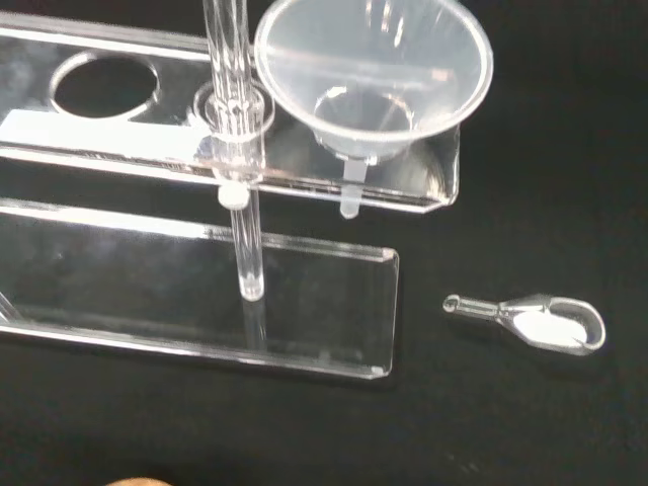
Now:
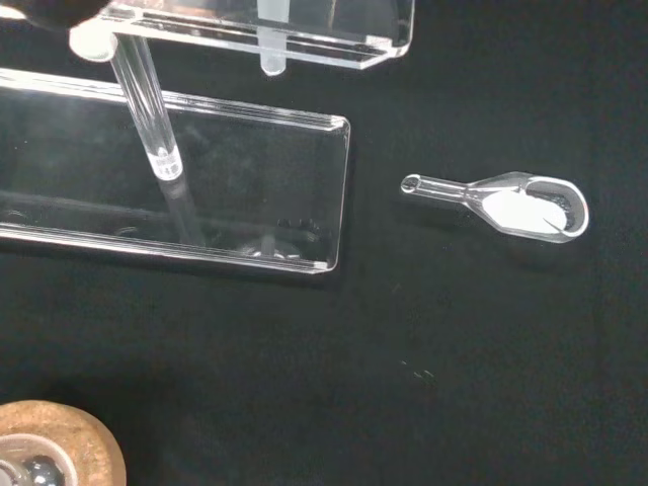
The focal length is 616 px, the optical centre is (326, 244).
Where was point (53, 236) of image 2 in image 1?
[159, 345]
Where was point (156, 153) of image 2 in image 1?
[246, 278]
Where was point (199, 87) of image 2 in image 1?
[276, 227]
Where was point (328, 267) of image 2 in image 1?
[384, 372]
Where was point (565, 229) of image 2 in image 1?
[586, 342]
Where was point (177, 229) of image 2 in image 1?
[258, 340]
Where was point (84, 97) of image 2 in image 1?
[187, 236]
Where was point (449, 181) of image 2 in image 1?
[484, 301]
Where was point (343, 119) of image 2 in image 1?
[393, 252]
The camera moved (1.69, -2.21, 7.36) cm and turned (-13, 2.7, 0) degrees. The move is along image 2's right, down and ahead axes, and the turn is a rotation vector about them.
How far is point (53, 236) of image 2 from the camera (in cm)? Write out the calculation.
In image 1: (159, 345)
Lens distortion: small
Without the rotation = (159, 345) rotated by (13, -2.7, 0) degrees = (129, 205)
Parallax in x = 129 - 53 = 76 px
Pixels from centre = 129 - 326 = -197 px
Depth = (focal length × move right - pixels from centre × move ahead) / parallax = (616 × 1.69 - (-197) × 7.36) / 76 = (1041.04 - (-1449.92)) / 76 = 2490.96 / 76 = 32.8 cm
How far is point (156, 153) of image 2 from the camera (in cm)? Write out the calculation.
In image 1: (246, 278)
Lens distortion: small
Without the rotation = (246, 278) rotated by (13, -2.7, 0) degrees = (215, 137)
Parallax in x = 215 - 156 = 59 px
Pixels from centre = 215 - 326 = -111 px
Depth = (focal length × move right - pixels from centre × move ahead) / parallax = (616 × 1.69 - (-111) × 7.36) / 59 = (1041.04 - (-816.96)) / 59 = 1858 / 59 = 31.5 cm
